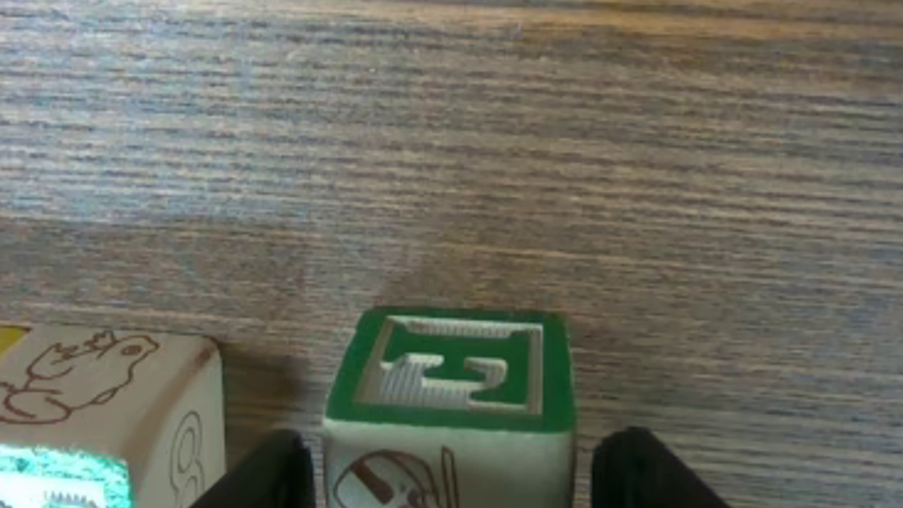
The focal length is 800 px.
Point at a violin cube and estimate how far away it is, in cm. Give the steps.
Position in the image: (450, 405)
Opposite edges: (323, 467), (572, 471)
Size in the image = sqrt((572 - 323)^2 + (471 - 467)^2) = 249 px
Physical size: about 2.7 cm
Distance = focal length * physical size / size in the image = 800 * 2.7 / 249 = 8.7 cm
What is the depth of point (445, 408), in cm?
9.0
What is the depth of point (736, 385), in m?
0.118
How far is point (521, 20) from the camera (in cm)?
10.6
